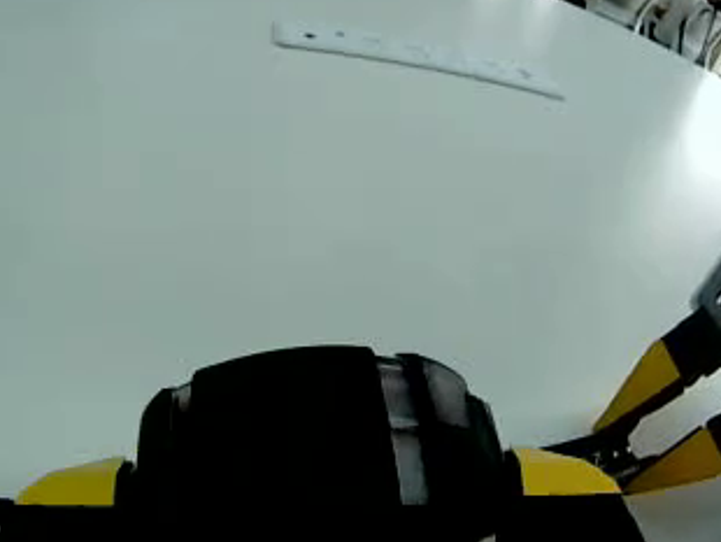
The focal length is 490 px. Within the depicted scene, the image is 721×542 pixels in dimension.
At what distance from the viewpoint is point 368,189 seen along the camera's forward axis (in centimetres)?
26.7

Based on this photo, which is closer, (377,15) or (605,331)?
(605,331)

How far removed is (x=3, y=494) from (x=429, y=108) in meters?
0.349

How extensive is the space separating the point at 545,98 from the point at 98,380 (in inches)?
17.63

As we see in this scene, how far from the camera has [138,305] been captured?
18.0 cm

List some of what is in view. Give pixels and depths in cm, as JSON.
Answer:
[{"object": "black tape measure case", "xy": [319, 480], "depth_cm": 7.4}]

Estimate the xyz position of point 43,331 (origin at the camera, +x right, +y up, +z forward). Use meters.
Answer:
(-0.119, -0.026, 0.159)

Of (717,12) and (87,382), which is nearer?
(87,382)

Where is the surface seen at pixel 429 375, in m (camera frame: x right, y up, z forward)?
(0.013, -0.020, 0.091)

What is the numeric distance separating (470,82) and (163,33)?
0.877ft

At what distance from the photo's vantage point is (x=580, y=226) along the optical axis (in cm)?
30.2

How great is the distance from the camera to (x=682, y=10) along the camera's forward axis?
105.15 inches

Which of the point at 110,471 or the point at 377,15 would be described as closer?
the point at 110,471

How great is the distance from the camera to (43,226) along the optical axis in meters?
0.189

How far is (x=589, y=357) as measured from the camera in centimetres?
22.6

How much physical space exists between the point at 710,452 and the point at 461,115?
29.3cm

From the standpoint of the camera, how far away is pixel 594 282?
0.267 m

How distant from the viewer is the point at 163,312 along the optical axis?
0.182 m
